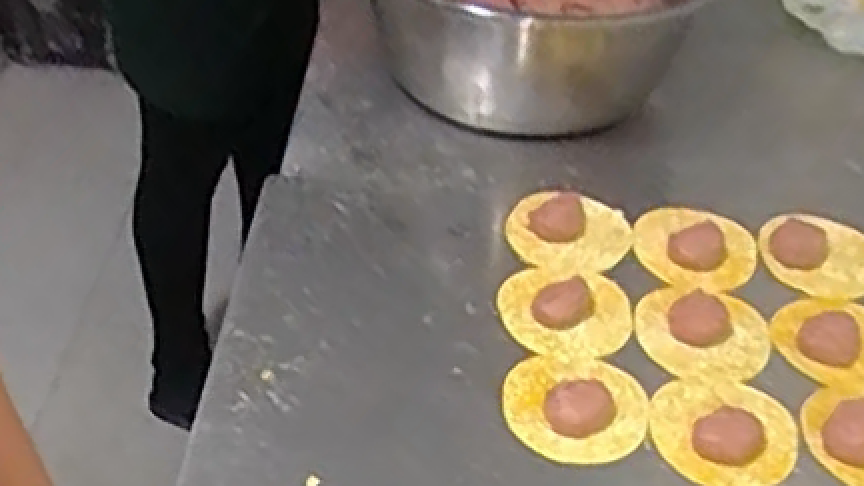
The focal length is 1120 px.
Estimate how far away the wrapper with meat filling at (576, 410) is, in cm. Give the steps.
Edges: (501, 410), (648, 410)
Actual size ≈ 8.4 cm
Apparent size = 648 - 501 = 147 px
Depth = focal length × actual size / apparent size = 1120 × 8.4 / 147 = 64.0 cm
